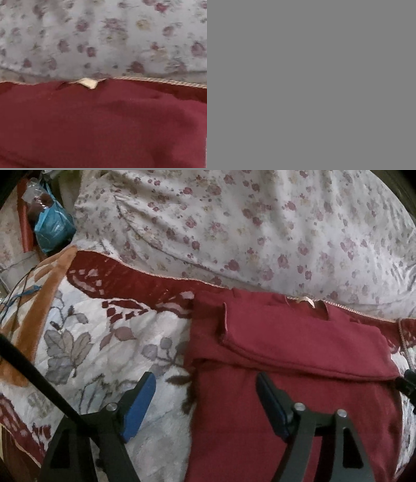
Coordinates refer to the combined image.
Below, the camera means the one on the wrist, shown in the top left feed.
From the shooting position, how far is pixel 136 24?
0.323 m

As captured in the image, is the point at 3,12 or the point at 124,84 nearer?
the point at 124,84

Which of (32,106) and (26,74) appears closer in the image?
(32,106)

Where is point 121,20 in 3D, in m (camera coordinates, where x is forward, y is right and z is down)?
(0.333, 0.030, -0.123)

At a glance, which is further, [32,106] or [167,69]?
[167,69]

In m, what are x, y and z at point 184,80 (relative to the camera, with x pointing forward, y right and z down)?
(0.313, 0.145, -0.012)

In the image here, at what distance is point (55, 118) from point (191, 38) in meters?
0.256

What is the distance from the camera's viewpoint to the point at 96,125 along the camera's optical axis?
0.721ft

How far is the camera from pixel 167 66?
1.034ft

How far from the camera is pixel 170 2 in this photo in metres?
0.303

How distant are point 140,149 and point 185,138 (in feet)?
0.161

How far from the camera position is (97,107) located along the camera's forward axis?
0.250 metres

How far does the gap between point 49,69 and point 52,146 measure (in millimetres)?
242

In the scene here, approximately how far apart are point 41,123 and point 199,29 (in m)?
0.297

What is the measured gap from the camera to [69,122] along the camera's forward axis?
234 millimetres

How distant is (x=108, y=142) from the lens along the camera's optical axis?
0.627 ft

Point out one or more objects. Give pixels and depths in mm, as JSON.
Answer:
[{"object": "pale floral pillow", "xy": [147, 6], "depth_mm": 316}]

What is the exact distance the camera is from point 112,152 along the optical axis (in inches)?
7.03
